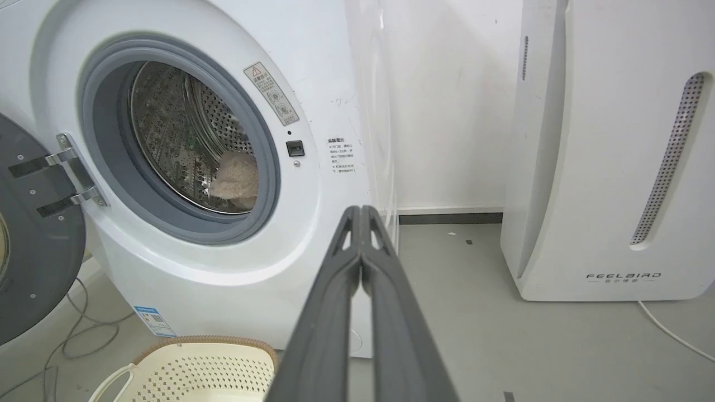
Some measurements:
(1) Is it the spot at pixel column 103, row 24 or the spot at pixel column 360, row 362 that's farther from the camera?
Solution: the spot at pixel column 360, row 362
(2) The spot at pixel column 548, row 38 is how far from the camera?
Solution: 0.420 m
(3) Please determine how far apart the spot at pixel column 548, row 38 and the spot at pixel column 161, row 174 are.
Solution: 0.750 m
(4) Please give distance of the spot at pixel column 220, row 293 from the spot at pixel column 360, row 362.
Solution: 0.320 m
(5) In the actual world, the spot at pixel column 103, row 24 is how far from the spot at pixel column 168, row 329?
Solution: 0.644 m
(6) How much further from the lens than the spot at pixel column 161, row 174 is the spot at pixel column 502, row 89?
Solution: 0.169 m
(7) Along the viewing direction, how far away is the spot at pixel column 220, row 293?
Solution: 0.536 m
